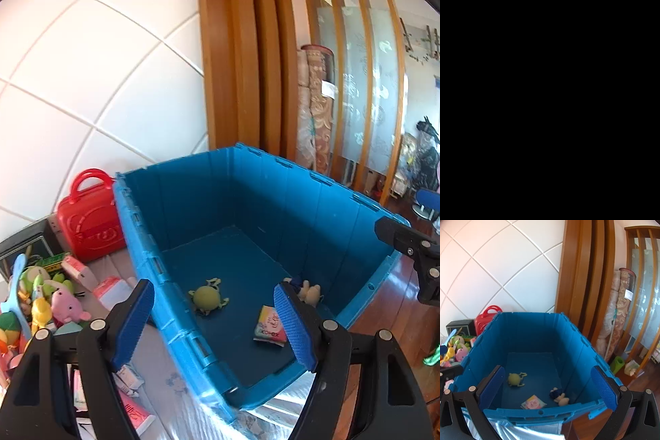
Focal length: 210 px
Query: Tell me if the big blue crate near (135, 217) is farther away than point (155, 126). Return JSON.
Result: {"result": false}
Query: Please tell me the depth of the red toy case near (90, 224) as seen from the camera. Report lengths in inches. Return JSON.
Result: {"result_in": 22.2}
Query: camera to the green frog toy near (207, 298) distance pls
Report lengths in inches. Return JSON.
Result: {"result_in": 18.7}
